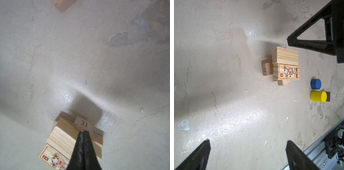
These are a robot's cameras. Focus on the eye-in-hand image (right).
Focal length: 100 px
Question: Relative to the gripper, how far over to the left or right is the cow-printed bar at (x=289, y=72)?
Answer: right: 8.5 cm

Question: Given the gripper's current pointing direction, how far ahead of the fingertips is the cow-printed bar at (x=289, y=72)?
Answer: 11.7 cm

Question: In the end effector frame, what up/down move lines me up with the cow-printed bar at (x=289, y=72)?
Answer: up: 1.9 cm

